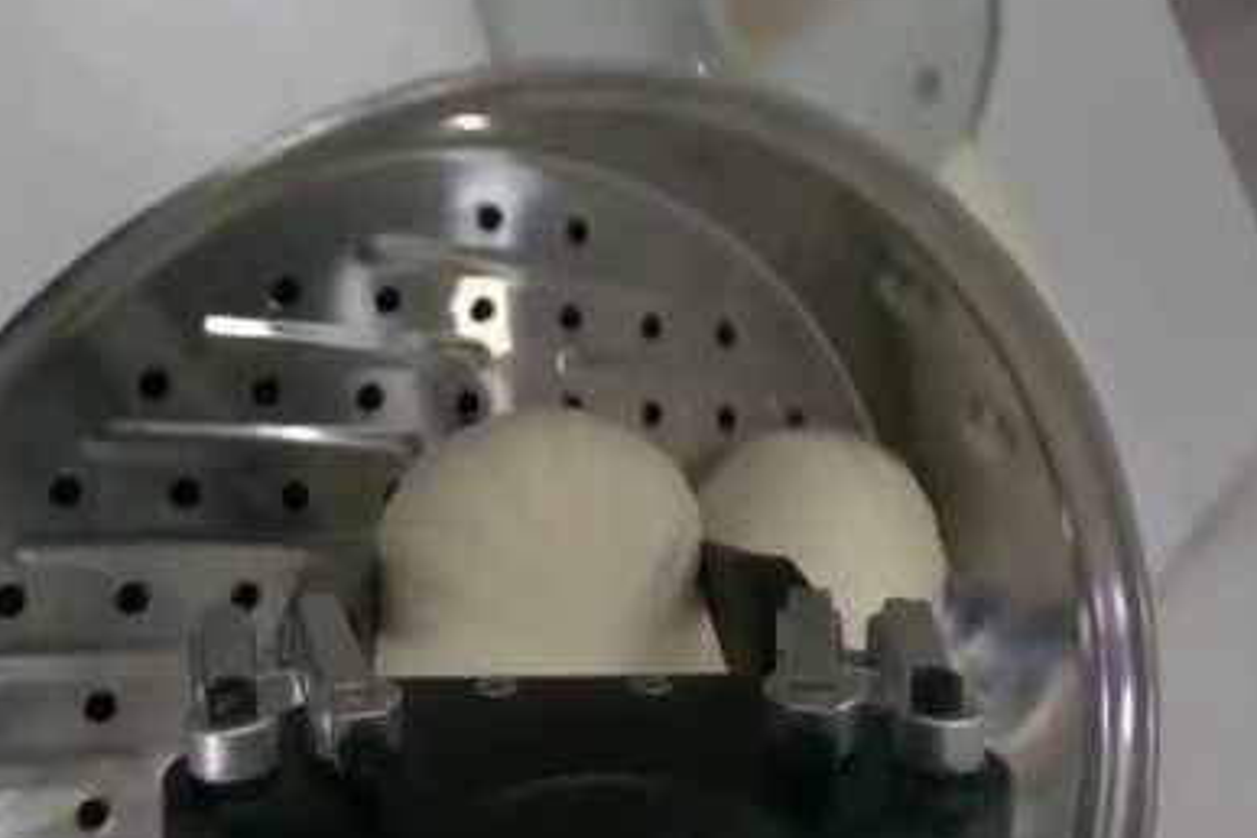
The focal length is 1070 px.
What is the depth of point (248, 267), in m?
0.240
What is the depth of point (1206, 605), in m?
0.580
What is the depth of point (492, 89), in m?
0.189
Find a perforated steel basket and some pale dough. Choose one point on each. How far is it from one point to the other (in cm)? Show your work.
Perforated steel basket: at (654, 251), depth ≈ 28.6 cm
Pale dough: at (810, 495), depth ≈ 27.3 cm
Difference across the image ≈ 7.4 cm
Depth difference = 28.6 - 27.3 = 1.3 cm
Distance = √(difference across the image² + depth difference²) = √(7.4² + 1.3²) = 7.5 cm
